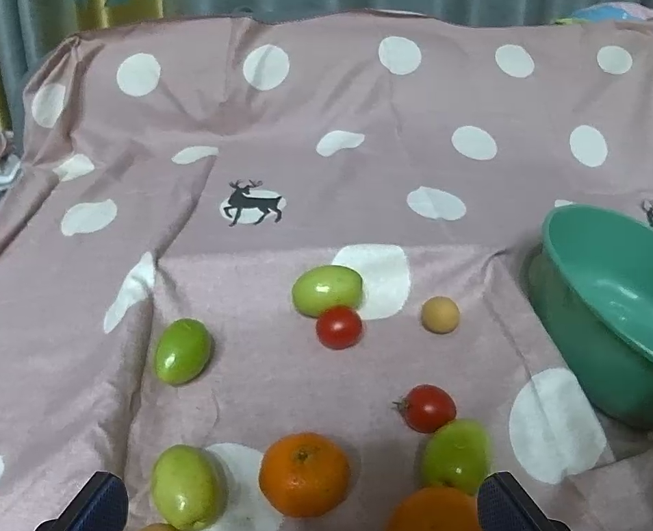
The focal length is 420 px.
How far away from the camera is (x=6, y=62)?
71.8cm

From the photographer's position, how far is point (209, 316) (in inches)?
11.78

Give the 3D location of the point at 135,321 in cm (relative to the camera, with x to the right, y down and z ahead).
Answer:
(-12.6, 3.3, 25.8)

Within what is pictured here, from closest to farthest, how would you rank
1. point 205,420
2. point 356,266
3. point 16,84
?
point 205,420 → point 356,266 → point 16,84

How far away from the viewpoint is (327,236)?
0.39 metres

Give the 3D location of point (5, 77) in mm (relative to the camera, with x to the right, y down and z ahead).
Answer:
(-759, -520, 744)

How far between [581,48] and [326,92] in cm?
47.0

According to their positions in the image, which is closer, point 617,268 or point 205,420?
point 205,420

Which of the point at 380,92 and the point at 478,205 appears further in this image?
the point at 380,92

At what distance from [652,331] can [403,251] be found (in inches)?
10.12

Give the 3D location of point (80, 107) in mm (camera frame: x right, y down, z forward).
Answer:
(-365, -263, 539)

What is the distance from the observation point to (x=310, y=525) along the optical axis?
0.18 meters

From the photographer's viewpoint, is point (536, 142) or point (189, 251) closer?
point (189, 251)

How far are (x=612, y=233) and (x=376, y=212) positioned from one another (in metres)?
0.24

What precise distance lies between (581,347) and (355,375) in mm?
151

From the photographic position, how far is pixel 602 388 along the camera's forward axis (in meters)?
0.22

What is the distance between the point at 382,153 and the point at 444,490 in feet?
1.49

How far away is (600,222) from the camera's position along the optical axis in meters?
0.33

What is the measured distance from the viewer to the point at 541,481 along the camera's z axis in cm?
19.6

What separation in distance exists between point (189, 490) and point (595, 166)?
690 millimetres

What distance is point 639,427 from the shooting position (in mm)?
219

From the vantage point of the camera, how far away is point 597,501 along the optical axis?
0.16 m

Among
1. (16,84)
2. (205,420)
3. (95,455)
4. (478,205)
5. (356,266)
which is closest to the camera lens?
(95,455)
